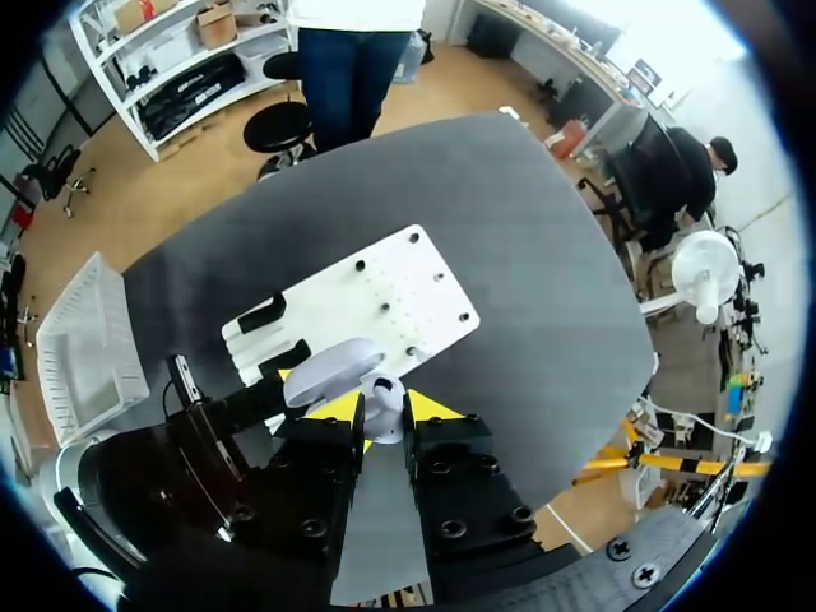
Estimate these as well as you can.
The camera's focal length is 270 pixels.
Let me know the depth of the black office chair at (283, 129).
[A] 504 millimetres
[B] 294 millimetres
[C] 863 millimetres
[C] 863 millimetres
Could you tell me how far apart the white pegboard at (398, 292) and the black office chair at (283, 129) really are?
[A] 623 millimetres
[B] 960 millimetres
[B] 960 millimetres
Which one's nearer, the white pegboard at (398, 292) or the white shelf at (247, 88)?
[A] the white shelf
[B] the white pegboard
[B] the white pegboard
